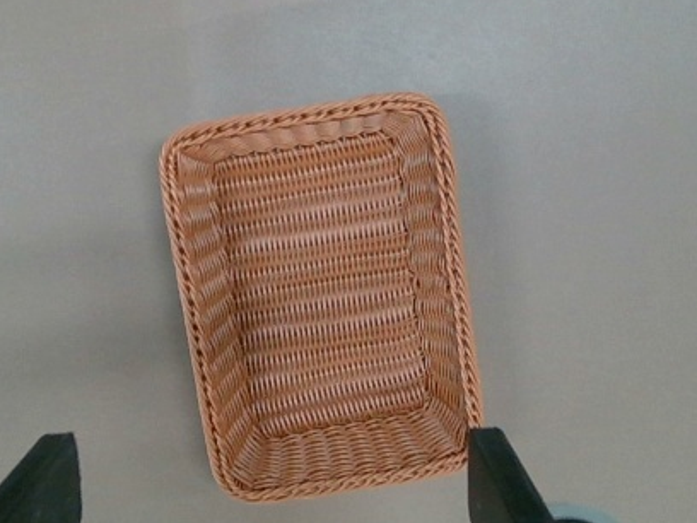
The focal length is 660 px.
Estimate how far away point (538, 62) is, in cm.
60.4
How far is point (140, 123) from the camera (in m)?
0.61
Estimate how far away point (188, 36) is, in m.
0.60
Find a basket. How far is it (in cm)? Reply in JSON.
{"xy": [311, 216], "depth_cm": 61.9}
